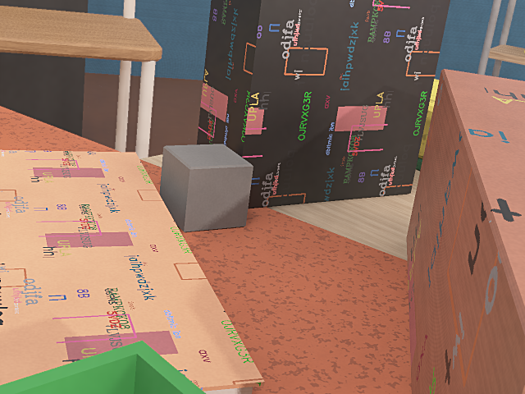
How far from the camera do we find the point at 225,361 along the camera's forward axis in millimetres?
173

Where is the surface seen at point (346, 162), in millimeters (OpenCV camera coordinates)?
(34, -14, 314)

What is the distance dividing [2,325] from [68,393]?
0.067 meters

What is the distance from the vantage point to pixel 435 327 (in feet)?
0.559

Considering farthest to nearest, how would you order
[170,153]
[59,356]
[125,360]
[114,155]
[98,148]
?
[98,148], [114,155], [170,153], [59,356], [125,360]

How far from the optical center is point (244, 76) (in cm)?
28.1

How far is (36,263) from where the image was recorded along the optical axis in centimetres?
20.6

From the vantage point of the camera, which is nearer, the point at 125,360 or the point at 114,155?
the point at 125,360

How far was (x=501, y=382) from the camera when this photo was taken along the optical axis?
0.101 metres

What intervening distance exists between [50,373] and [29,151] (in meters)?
0.189

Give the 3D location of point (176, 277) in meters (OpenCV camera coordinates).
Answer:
(-0.023, 0.022, 0.209)

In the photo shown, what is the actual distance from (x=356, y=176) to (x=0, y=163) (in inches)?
5.50

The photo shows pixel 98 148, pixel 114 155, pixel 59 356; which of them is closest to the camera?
pixel 59 356

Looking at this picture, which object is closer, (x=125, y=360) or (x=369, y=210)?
(x=125, y=360)

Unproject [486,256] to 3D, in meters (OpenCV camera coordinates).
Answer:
(0.037, 0.010, 0.126)

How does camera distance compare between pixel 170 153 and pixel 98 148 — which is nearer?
pixel 170 153

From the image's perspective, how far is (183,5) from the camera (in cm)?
336.8

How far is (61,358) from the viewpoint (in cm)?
16.7

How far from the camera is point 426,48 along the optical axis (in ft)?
1.026

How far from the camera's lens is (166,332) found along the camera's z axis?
0.182 metres

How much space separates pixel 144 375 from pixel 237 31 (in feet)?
0.608

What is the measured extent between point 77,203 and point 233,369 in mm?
101
